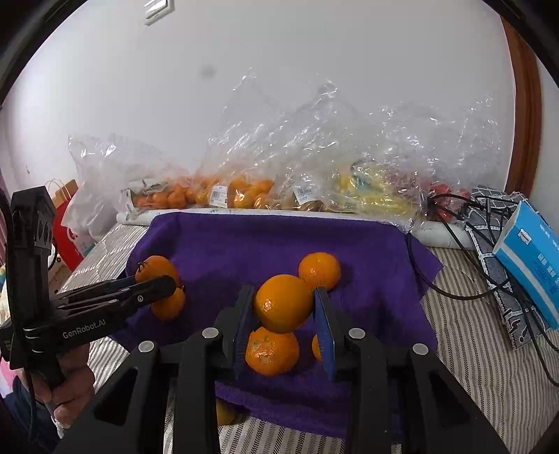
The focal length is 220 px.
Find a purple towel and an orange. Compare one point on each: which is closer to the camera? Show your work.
Purple towel: at (218, 253), depth ~ 27.7 cm
Orange: at (282, 306), depth ~ 10.2 cm
Depths: 10.2 < 27.7
Closer: orange
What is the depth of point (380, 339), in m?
0.153
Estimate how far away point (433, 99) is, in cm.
25.9
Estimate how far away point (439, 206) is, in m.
0.226
